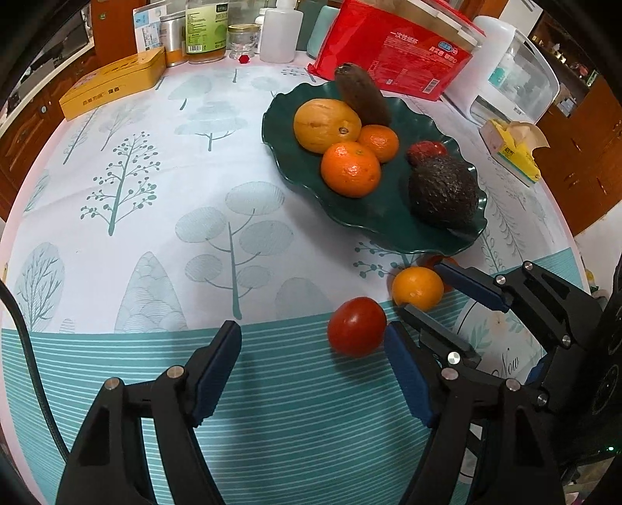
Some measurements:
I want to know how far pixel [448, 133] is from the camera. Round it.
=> I'd estimate 30 cm.
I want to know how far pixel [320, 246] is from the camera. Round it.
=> I'd estimate 16 cm.
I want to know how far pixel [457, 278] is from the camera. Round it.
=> I'd estimate 13 cm.
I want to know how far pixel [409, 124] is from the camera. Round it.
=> I'd estimate 25 cm.
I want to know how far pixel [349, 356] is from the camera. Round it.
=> I'd estimate 12 cm.
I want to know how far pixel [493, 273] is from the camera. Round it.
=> I'd estimate 19 cm.
